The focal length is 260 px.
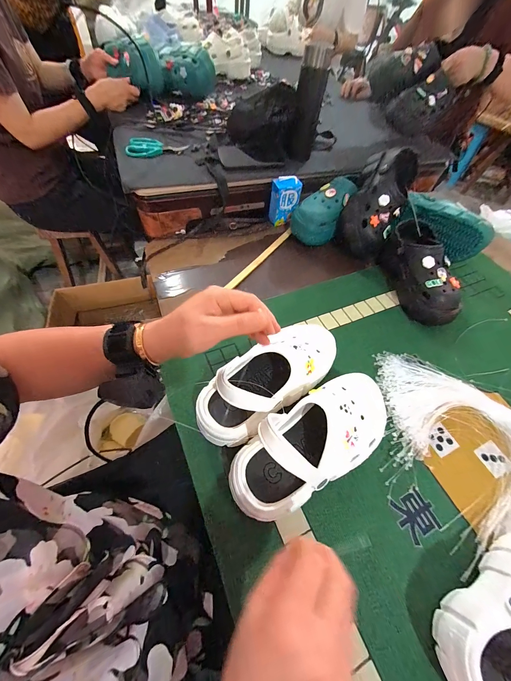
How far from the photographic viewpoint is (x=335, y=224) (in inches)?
24.70

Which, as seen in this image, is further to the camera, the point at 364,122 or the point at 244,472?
the point at 364,122

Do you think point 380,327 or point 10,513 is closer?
point 10,513

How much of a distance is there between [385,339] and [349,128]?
870 millimetres

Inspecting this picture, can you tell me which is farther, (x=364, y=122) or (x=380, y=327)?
(x=364, y=122)

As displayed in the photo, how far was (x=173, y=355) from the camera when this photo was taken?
0.927 ft

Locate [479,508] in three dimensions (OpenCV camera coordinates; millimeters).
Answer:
(315, 236, 370)

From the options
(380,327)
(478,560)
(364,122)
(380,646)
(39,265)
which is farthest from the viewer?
(39,265)

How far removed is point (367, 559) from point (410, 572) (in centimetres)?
5.5

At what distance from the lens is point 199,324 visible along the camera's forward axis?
255 millimetres

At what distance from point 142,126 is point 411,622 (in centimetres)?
110.7

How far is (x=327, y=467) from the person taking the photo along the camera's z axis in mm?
307

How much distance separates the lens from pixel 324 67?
1.809 ft

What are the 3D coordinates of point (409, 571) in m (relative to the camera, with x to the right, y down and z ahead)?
(0.191, 0.286, 0.327)

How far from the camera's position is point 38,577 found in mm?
215

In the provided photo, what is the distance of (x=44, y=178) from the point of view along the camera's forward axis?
816 mm

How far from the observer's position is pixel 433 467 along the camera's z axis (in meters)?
0.393

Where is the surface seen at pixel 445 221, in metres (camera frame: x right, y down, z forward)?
(0.420, -0.265, 0.585)

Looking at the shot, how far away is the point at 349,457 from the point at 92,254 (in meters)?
1.498

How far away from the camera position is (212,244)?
25.97 inches

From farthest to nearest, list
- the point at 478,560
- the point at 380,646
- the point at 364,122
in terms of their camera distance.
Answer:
1. the point at 364,122
2. the point at 478,560
3. the point at 380,646

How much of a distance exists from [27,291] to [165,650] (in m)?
1.181

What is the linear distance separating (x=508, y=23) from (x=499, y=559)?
5.179ft
